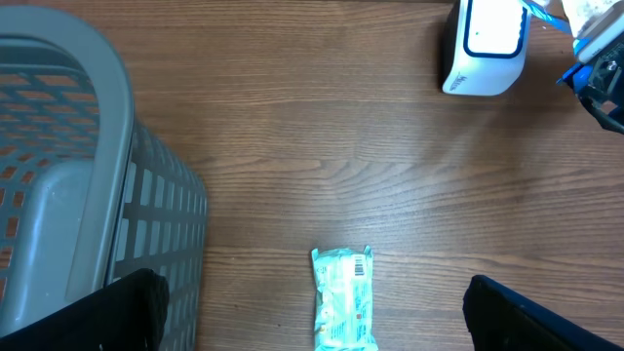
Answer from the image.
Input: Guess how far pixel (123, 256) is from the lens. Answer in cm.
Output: 18.8 cm
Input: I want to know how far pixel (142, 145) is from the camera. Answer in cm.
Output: 21.1 cm
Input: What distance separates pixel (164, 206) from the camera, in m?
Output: 0.254 m
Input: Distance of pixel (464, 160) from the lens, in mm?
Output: 437 mm
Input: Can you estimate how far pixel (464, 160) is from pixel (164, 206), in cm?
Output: 38.0 cm
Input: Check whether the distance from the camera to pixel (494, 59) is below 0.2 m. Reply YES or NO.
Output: NO
